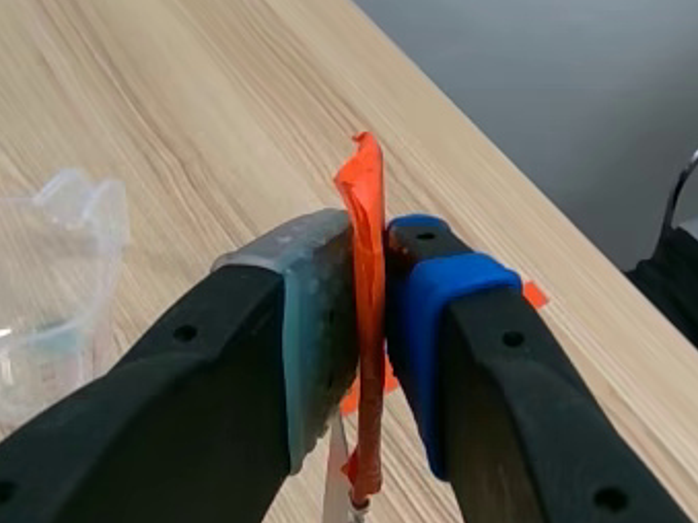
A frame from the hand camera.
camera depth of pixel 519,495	7 cm
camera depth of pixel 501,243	56 cm
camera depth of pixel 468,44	98 cm
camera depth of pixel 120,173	56 cm
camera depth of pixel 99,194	44 cm
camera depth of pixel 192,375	8 cm
